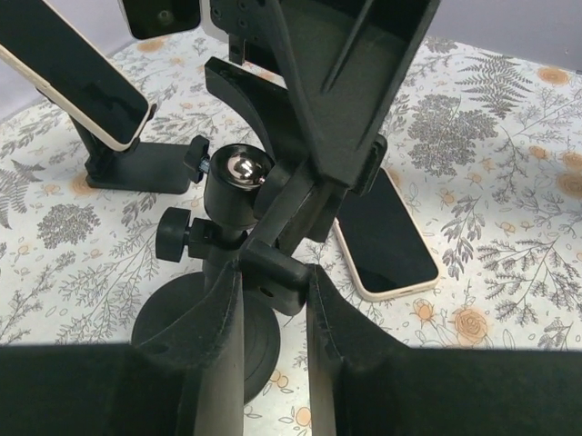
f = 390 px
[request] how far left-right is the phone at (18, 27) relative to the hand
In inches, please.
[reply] left: 8.4 in
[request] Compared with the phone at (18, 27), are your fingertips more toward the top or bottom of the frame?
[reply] bottom
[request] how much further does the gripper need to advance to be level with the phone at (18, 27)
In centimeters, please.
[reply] 23.6 cm
